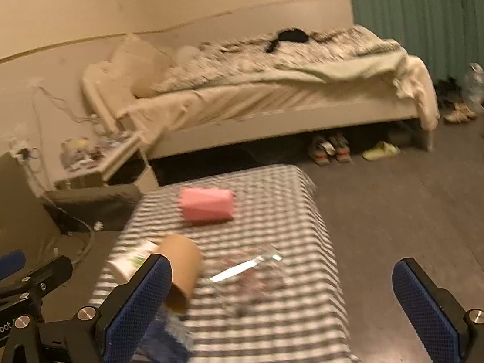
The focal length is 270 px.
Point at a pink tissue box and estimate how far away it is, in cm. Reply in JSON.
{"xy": [201, 205], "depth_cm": 47.7}
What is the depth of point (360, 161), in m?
1.623
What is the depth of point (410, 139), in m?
1.734
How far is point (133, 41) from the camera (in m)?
1.818
